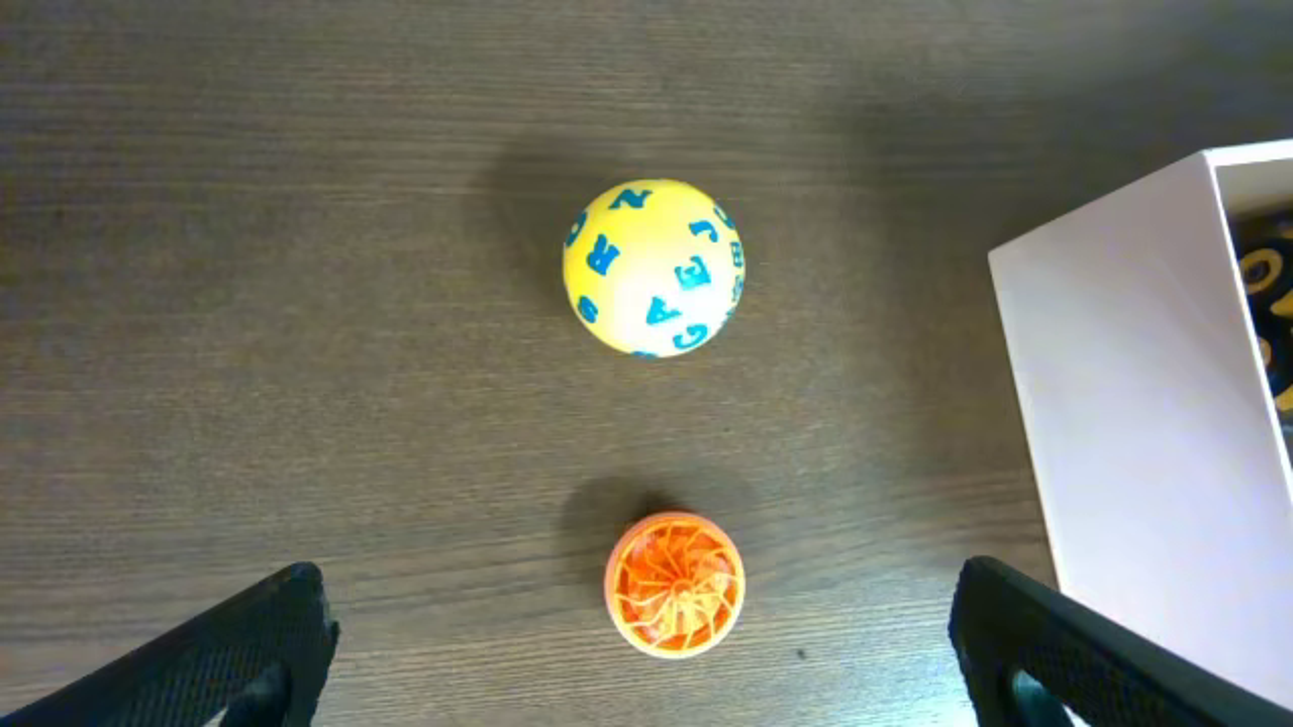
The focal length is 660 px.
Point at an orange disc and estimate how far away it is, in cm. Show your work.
Pixel: (675, 572)
Edge pixels: (674, 513), (674, 657)
Size in the image = 657 - 513 = 144 px
Actual size: about 5.1 cm
Depth = focal length * actual size / size in the image = 660 * 5.1 / 144 = 23.4 cm
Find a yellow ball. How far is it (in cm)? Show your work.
Pixel: (653, 243)
Edge pixels: (564, 268), (744, 268)
Size in the image = 744 - 564 = 180 px
Actual size: about 6.3 cm
Depth = focal length * actual size / size in the image = 660 * 6.3 / 180 = 23.1 cm
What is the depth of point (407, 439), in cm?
25.9
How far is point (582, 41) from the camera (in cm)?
29.3
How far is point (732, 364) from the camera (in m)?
0.280
